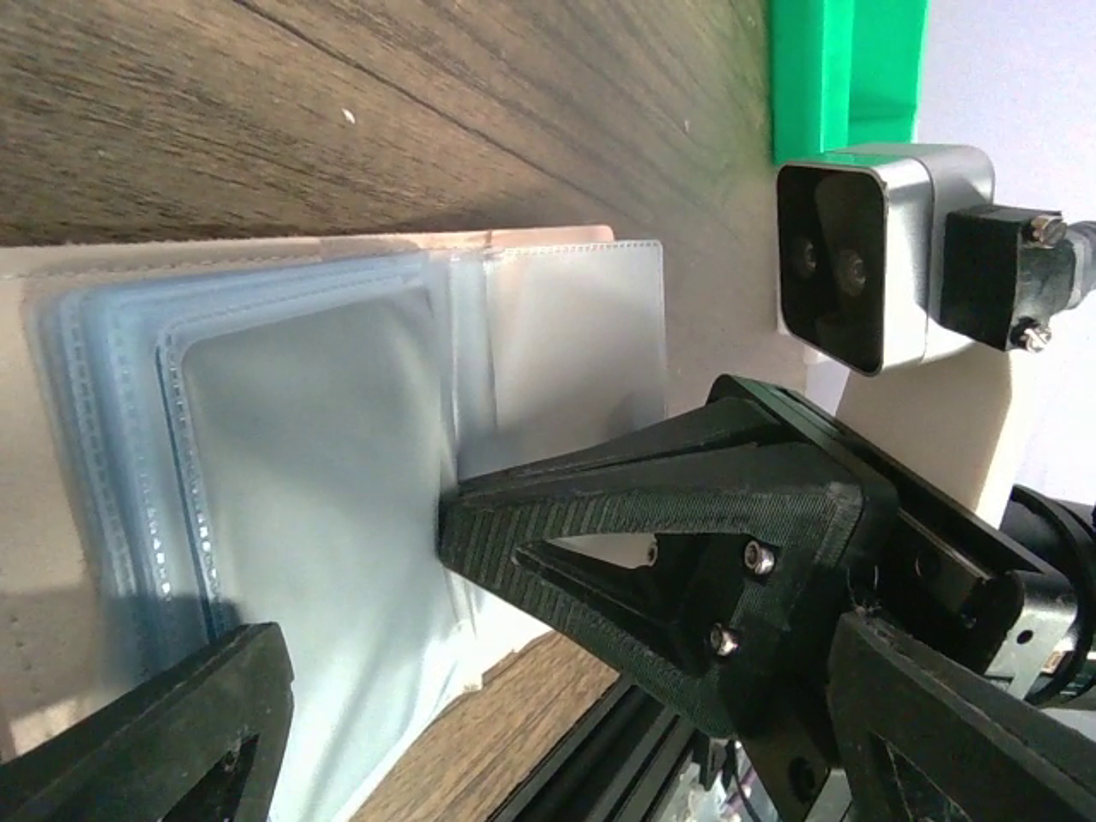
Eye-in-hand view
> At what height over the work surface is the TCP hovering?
~5.1 cm
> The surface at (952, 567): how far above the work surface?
~10.2 cm
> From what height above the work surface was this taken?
~9.1 cm
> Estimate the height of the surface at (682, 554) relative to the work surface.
~4.8 cm
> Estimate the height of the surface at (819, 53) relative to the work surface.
~3.2 cm
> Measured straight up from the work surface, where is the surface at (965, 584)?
~10.4 cm
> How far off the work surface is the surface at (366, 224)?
~0.0 cm
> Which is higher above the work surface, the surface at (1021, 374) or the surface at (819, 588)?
The surface at (1021, 374)
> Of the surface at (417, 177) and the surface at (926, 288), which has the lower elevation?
The surface at (417, 177)
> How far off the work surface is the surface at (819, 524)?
~7.9 cm
